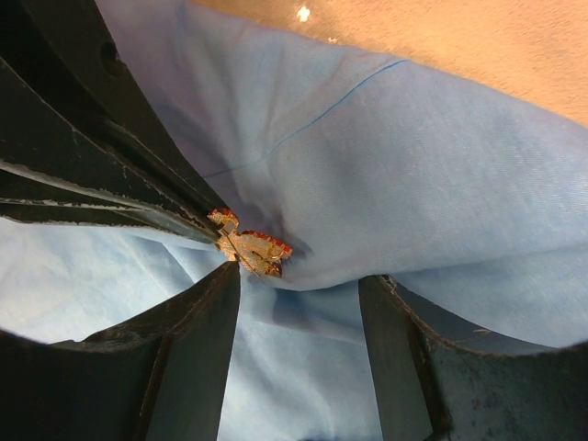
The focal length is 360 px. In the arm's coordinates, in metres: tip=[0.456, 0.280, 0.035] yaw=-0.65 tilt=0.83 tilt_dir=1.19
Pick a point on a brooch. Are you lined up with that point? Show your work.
Brooch: pixel (250, 246)
Going straight down, the gripper lands at: (300, 267)
Offset right in the picture ≈ -0.021 m
Offset up in the picture ≈ 0.009 m
Picture right, in the arm's axes = (cos(yaw), sin(yaw)) = (cos(-0.65), sin(-0.65)) = (0.796, -0.605)
Picture up, in the arm's axes = (-sin(yaw), cos(yaw)) = (0.605, 0.796)
Move = offset right × picture right + offset up × picture up = -0.021 × (0.796, -0.605) + 0.009 × (0.605, 0.796) = (-0.011, 0.020) m
Target = tip + move = (0.456, 0.280) + (-0.011, 0.020) = (0.445, 0.300) m
Distance to move = √((-0.011)² + 0.020²) = 0.023 m
Lined up (within 0.02 m)? 0.023 ≥ 0.02, so no
